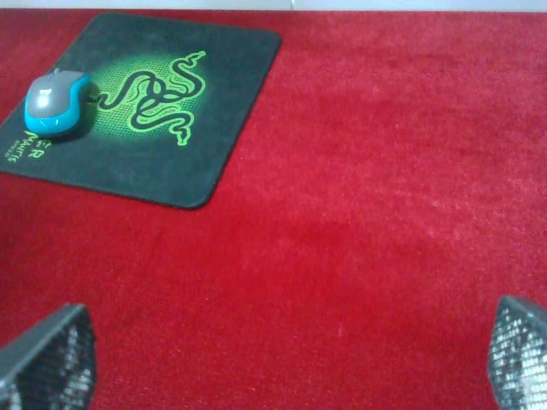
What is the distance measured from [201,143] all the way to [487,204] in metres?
0.244

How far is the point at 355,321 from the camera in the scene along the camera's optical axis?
1.136 feet

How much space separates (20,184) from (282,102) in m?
0.246

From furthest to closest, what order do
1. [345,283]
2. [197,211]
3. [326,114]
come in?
[326,114]
[197,211]
[345,283]

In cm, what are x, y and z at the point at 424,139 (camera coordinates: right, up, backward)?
(13.2, 5.9, -44.7)

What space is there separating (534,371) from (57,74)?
484mm

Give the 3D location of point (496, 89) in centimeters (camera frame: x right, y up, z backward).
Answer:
(20.7, 11.0, -48.0)

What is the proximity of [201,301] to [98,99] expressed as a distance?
258 mm

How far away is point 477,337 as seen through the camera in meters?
0.337

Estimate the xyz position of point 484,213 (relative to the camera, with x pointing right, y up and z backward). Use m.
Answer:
(0.162, -0.004, -0.396)

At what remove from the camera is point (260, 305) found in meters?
0.359

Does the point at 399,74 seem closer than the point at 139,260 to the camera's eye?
No

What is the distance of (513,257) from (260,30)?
1.167ft

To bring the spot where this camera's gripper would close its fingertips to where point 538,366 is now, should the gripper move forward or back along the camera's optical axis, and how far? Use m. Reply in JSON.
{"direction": "back", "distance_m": 0.020}

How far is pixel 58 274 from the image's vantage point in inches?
15.38

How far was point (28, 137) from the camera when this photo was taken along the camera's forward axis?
19.35 inches

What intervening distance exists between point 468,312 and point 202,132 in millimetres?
269

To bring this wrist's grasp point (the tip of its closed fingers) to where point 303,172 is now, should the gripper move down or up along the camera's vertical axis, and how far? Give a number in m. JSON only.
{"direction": "up", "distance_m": 0.061}

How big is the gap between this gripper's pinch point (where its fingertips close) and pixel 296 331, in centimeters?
23.1

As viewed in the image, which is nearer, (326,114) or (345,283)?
(345,283)

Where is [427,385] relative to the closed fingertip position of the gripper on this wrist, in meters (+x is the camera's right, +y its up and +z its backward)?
(0.091, -0.078, -0.199)

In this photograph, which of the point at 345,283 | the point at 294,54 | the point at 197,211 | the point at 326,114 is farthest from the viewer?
the point at 294,54

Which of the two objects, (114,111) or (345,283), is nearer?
(345,283)

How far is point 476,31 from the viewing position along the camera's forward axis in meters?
0.536

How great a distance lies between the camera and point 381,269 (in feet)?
1.217

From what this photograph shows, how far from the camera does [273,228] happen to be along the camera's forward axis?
40.0 centimetres

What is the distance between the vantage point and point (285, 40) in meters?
0.558
